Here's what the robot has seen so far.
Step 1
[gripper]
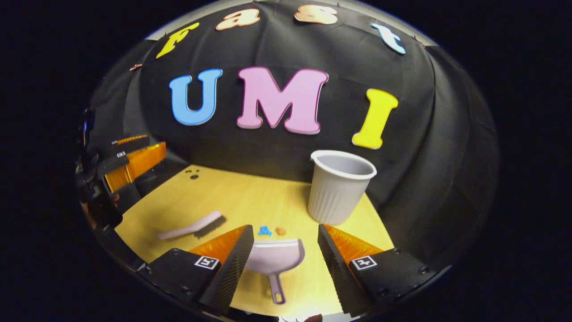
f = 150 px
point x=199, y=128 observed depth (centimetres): 60
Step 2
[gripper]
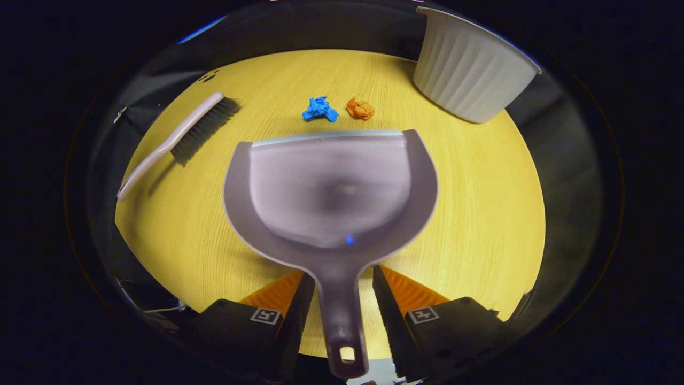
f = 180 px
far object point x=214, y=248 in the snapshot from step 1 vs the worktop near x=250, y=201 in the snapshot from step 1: worktop near x=250, y=201 in the snapshot from step 1
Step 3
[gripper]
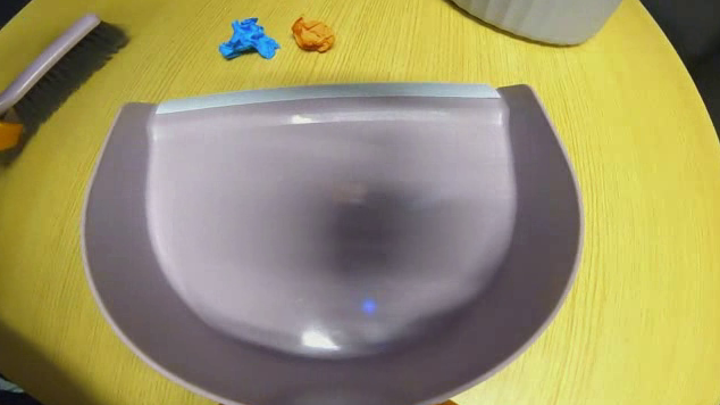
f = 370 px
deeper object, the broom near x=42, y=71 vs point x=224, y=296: broom near x=42, y=71
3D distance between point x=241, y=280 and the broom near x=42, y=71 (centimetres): 29
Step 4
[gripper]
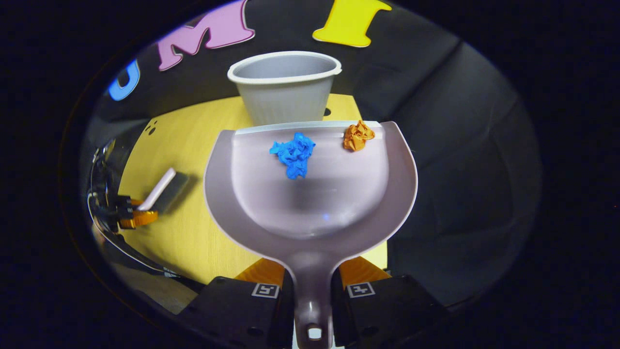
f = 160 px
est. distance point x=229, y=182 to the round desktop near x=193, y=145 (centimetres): 24
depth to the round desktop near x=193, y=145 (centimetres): 28
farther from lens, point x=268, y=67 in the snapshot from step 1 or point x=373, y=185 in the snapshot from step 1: point x=373, y=185 in the snapshot from step 1
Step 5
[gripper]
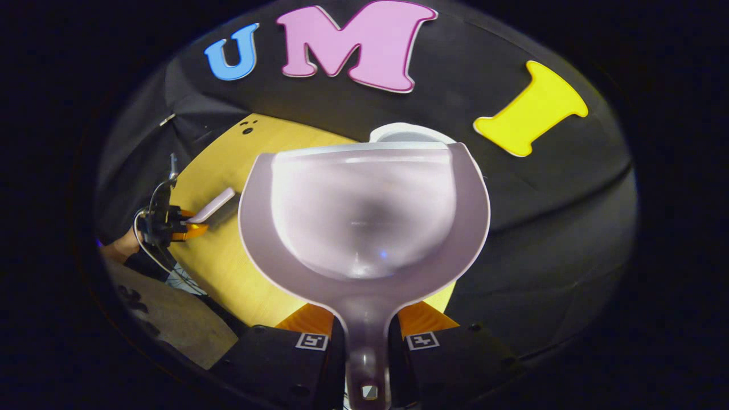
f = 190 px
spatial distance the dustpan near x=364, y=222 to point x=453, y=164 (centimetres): 11
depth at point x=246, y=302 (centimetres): 32
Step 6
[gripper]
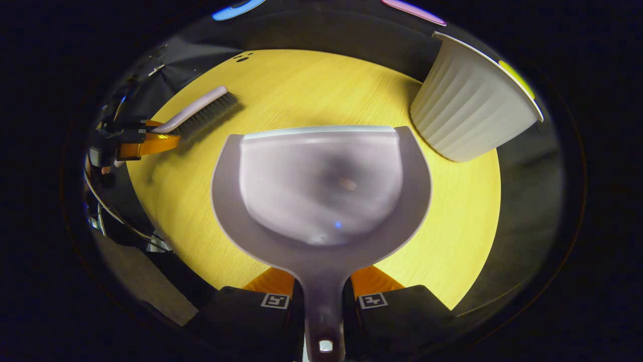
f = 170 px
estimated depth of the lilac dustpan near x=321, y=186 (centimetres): 16
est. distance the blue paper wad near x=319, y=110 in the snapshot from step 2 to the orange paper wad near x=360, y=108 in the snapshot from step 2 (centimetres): 6
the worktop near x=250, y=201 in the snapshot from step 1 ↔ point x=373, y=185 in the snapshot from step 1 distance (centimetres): 64
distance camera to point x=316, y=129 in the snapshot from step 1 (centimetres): 55
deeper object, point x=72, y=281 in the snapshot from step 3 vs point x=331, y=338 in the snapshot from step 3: point x=72, y=281 in the snapshot from step 3
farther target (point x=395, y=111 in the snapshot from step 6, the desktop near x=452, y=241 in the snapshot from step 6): point x=395, y=111 in the snapshot from step 6
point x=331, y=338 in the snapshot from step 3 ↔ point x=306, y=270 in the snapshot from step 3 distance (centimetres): 4
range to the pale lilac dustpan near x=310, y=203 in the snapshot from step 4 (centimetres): 15
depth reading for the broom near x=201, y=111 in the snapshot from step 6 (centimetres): 18
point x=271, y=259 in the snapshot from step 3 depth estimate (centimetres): 16
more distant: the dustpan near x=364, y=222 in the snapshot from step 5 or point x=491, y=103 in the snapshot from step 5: point x=491, y=103 in the snapshot from step 5
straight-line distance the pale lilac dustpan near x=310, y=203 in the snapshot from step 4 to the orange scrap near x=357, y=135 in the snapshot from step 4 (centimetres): 10
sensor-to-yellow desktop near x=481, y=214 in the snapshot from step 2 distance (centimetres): 18
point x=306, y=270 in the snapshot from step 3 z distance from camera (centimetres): 16
